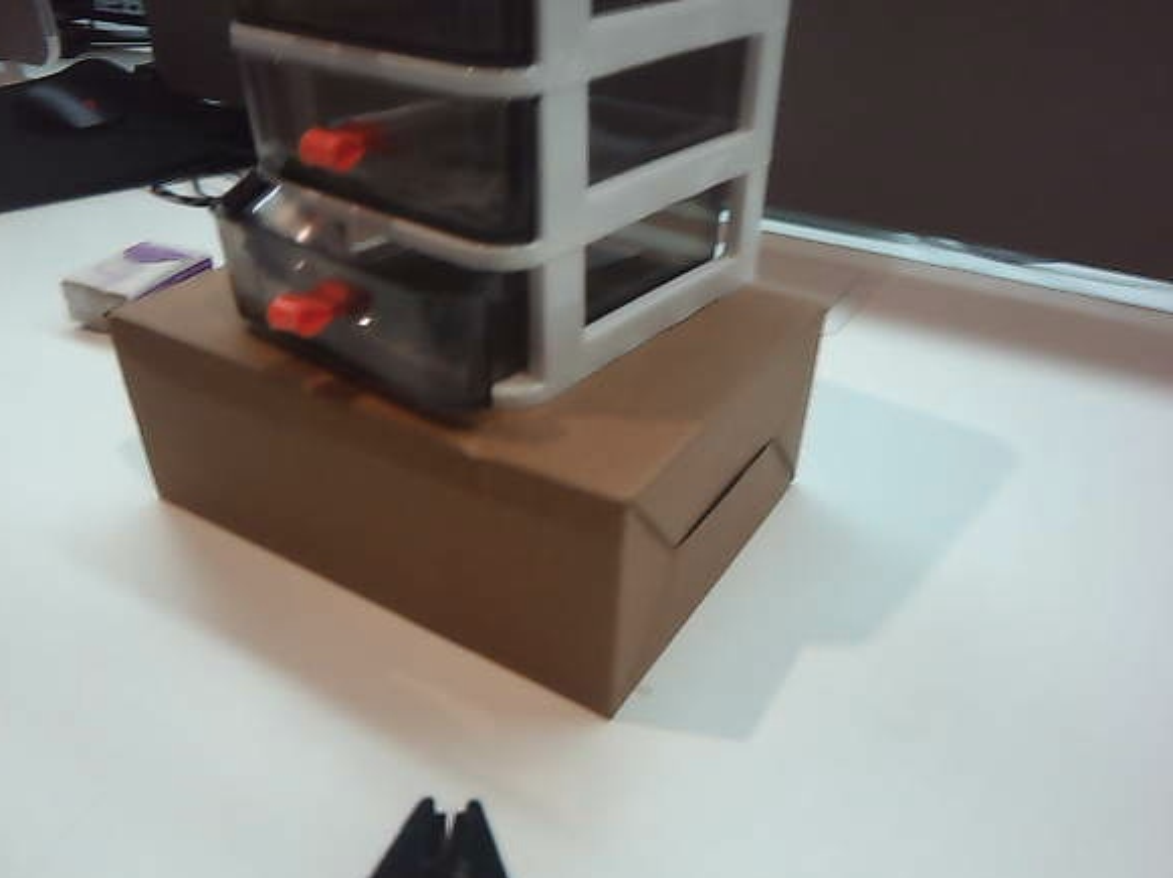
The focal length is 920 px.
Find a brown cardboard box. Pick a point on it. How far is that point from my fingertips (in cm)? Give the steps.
Where the fingertips would meet: pixel (452, 838), depth ≈ 9.6 cm
Brown cardboard box: pixel (552, 535), depth ≈ 28.0 cm
Forward = object depth - fingertip depth = 28.0 - 9.6 = 18.4 cm
Right of the fingertips ≈ 1.3 cm
Down from the fingertips ≈ -2.0 cm
Distance = sqrt(forward^2 + right^2 + down^2) = sqrt(18.4^2 + 1.3^2 + (-2.0)^2) = 18.6 cm
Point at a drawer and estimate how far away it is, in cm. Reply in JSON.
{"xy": [420, 327], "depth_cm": 27.4}
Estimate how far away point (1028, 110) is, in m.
0.567
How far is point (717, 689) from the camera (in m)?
0.319
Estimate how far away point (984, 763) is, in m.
0.293
